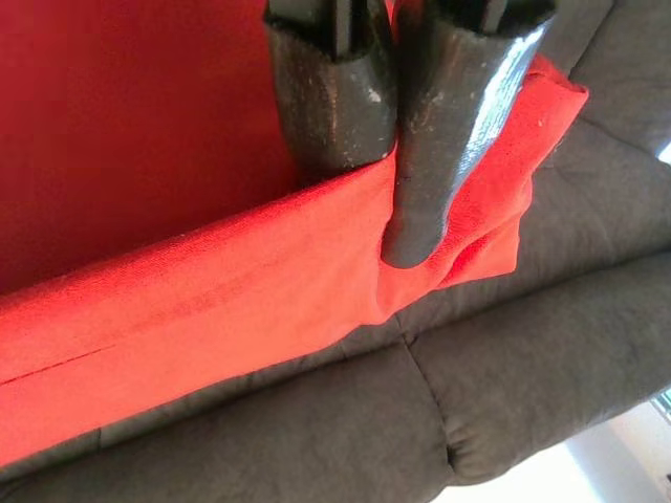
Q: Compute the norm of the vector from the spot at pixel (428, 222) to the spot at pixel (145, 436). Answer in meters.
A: Around 0.531m.
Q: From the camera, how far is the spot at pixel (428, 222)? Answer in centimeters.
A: Around 7.8cm.
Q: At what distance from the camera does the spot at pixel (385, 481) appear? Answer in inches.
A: Around 20.2in.
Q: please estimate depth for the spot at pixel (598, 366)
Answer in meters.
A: Around 0.618m.
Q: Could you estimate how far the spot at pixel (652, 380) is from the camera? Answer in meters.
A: Around 0.638m.
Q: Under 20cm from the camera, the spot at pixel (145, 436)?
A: No.
